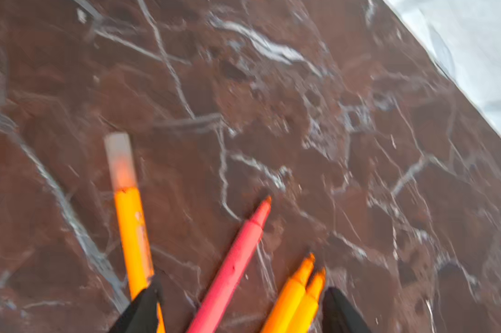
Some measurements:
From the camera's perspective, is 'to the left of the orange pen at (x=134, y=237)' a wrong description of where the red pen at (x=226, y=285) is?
Yes.
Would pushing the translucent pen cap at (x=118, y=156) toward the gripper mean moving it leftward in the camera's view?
No.
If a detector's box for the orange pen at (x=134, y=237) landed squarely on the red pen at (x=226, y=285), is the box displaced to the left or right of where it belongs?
Right.
